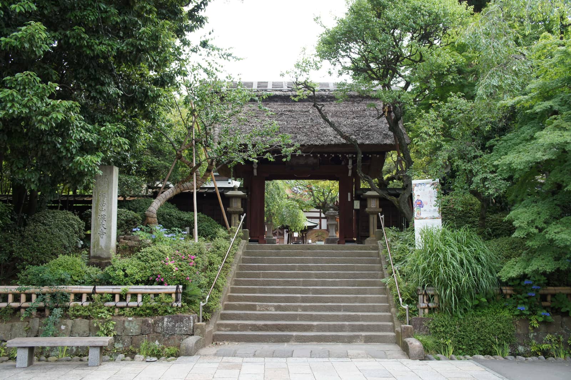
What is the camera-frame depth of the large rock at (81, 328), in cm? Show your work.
Edges: (71, 328), (89, 327)
Real size across the line of sight ≈ 27.3 cm
Size in the image = √((89 - 71)² + (328 - 327)²) = 18 px
Focal length ≈ 410 px
Depth = focal length · real size / size in the image = 410 · 27.3 / 18 = 621.8 cm
